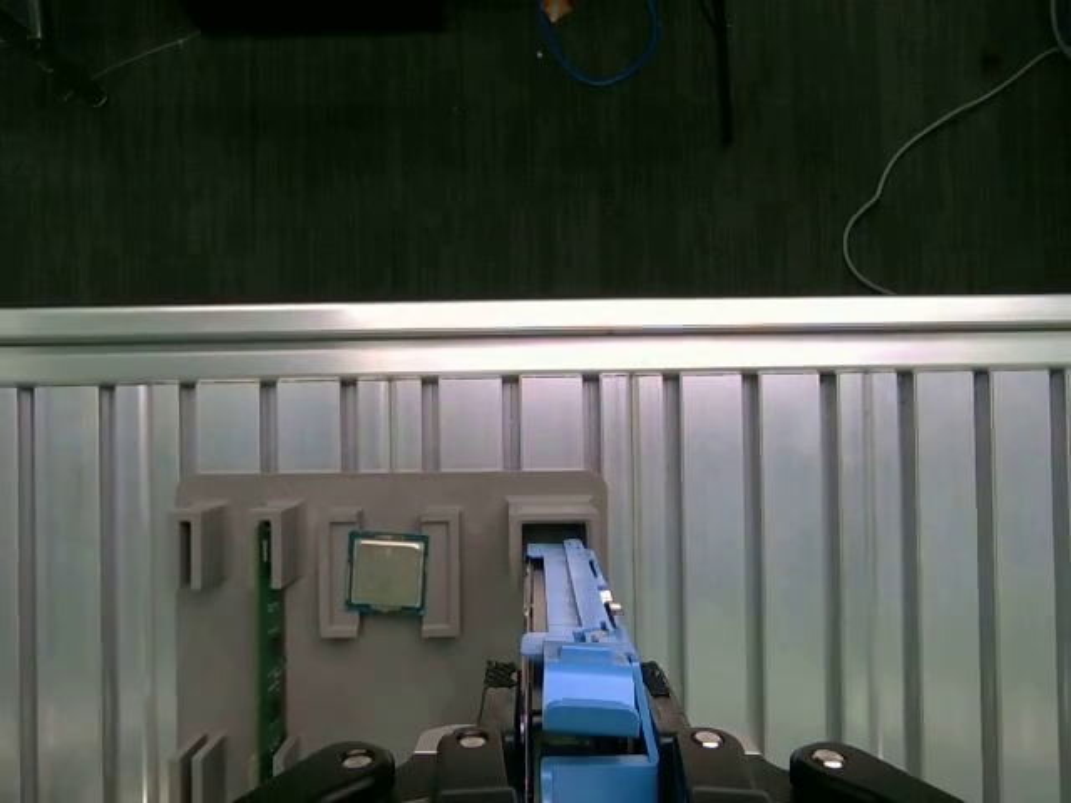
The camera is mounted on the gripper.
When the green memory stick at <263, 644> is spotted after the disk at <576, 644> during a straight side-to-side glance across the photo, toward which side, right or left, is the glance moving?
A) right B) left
B) left
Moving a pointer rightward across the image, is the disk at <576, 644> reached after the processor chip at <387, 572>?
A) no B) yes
B) yes
